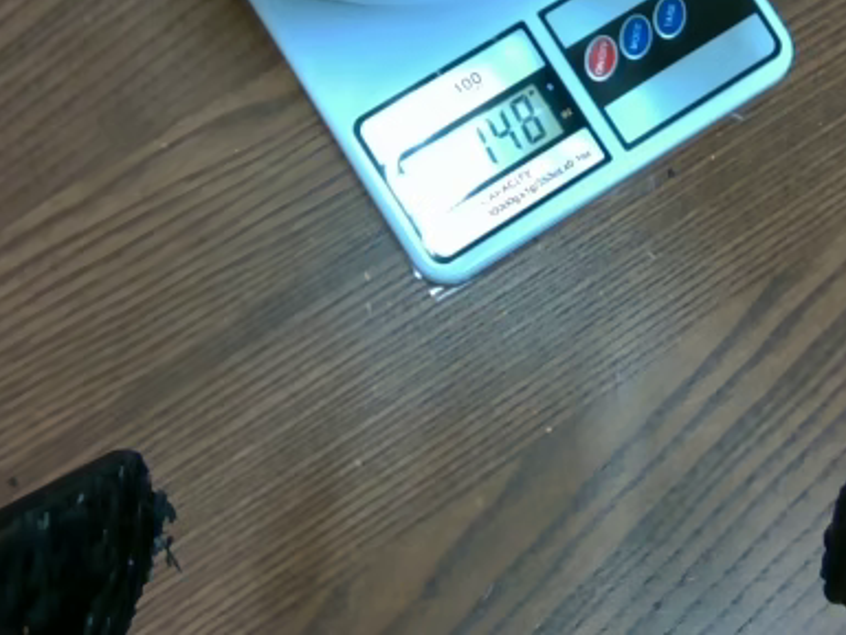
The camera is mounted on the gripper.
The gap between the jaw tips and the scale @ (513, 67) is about 17.0 cm.
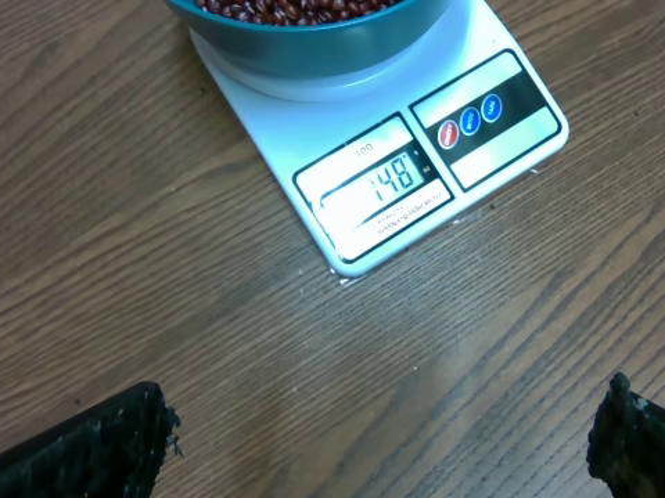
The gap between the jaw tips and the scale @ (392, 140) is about 17.0 cm.
